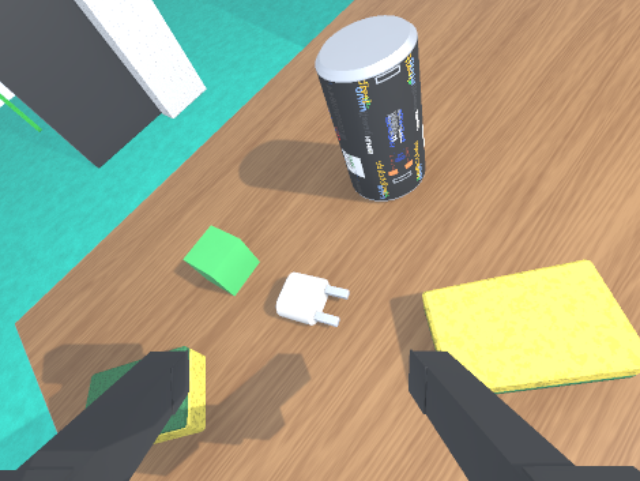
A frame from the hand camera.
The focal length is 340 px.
The distance between the lens and the plug at (308, 299) is 24.8 centimetres.
The sponge at (537, 329) sits 19.2 centimetres from the camera.
In this image, the depth of the cube at (222, 259) is roughly 27.1 centimetres.
Seen from the camera, the can at (376, 104) lies at a depth of 22.4 centimetres.
Looking at point (229, 98) and point (277, 277), the camera sits closer to point (277, 277).
The plug at (308, 299) and the cube at (222, 259) sit about 7.8 centimetres from each other.
The vector from the sponge at (537, 329) to the can at (376, 104) has a length of 16.2 centimetres.
